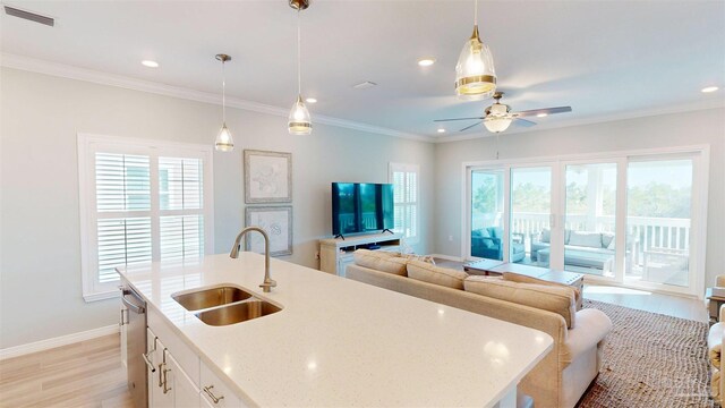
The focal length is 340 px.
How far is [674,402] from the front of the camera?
2.39 m

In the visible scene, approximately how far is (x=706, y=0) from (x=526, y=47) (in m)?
1.06

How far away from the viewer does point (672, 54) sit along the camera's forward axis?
296 cm

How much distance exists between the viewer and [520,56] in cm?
300

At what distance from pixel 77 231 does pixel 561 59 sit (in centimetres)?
492

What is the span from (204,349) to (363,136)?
5.17m

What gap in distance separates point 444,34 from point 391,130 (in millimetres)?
3928

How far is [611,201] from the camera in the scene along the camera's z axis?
211 inches

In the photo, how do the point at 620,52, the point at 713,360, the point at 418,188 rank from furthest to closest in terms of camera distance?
the point at 418,188 → the point at 620,52 → the point at 713,360

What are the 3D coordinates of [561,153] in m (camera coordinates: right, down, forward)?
(3.41, -0.86, 5.79)

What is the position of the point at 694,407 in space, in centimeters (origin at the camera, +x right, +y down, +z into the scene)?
(230, 141, 233)

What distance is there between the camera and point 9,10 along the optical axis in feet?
7.30

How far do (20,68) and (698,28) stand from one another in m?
5.59

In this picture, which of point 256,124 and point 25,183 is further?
point 256,124

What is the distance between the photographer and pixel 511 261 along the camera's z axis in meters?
6.55

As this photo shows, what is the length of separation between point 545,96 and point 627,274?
10.5 feet

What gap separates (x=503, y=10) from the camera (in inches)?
88.7

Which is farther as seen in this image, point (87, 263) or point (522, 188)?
point (522, 188)

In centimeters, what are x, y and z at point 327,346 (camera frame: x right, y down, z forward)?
(-13, 53, 127)

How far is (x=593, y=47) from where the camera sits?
2811 millimetres

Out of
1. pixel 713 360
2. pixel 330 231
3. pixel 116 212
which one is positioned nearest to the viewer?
pixel 713 360

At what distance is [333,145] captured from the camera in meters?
5.59

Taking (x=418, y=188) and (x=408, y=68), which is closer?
(x=408, y=68)
